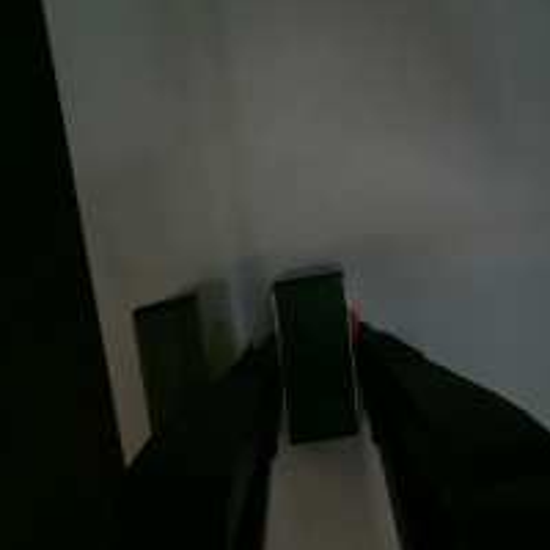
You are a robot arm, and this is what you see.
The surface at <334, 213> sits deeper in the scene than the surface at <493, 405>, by 7.9 cm.
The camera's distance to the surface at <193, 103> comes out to 17.1 cm.
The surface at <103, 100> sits 17.5 cm from the camera.
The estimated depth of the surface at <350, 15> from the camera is 16.2 cm.
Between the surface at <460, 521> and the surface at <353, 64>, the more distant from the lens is the surface at <353, 64>.
